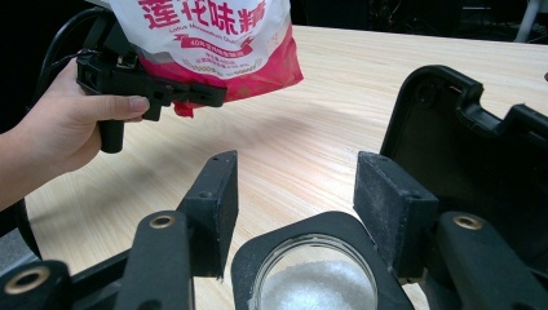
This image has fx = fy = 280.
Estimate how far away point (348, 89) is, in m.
0.40
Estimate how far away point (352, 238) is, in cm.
14.4
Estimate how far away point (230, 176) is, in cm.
8.8
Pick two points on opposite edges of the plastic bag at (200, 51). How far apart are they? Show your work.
Actual size ≈ 14.9 cm
Edge pixels: (136, 51), (295, 51)
Apparent size = 295 − 136 = 159 px
